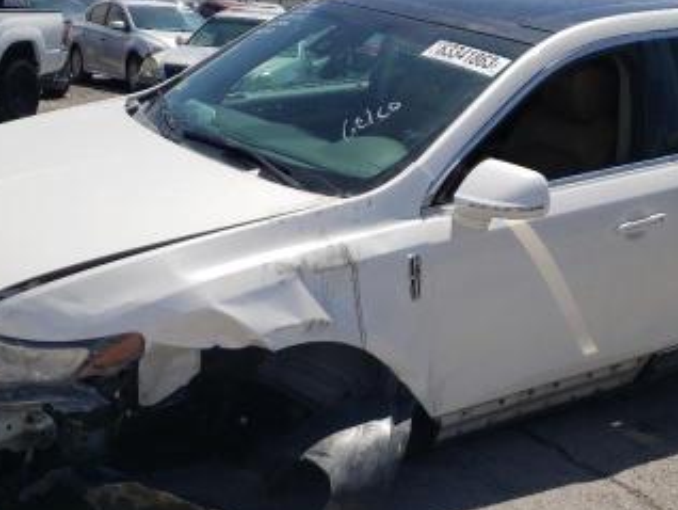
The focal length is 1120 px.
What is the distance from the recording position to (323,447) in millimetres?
3534

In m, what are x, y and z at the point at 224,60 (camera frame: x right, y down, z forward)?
(-0.49, -0.84, 4.93)

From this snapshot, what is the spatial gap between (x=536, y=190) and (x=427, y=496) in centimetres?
121

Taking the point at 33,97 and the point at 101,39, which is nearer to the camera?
the point at 33,97

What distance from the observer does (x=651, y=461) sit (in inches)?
178

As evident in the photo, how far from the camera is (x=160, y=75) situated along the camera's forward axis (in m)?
13.3

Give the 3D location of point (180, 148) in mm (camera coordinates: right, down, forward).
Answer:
(-584, -390, 4163)

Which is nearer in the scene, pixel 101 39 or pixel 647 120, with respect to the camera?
pixel 647 120

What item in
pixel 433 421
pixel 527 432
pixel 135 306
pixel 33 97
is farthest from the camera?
pixel 33 97

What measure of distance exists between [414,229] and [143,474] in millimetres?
1230

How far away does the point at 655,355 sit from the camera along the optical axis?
462 cm

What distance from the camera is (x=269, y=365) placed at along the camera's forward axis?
3686 millimetres

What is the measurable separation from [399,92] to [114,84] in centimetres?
1579

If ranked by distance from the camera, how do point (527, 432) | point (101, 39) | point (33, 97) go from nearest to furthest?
point (527, 432) < point (33, 97) < point (101, 39)

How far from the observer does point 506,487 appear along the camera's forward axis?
4168mm

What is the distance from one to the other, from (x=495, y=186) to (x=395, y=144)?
46 cm

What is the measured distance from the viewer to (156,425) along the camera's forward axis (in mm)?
3617

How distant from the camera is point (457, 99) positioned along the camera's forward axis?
4016mm

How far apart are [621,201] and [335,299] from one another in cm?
135

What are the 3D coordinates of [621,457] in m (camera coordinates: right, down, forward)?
(1.16, 0.83, 4.52)

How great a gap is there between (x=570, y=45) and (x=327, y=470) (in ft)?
6.09

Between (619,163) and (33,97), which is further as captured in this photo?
(33,97)

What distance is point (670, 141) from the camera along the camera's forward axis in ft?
14.8
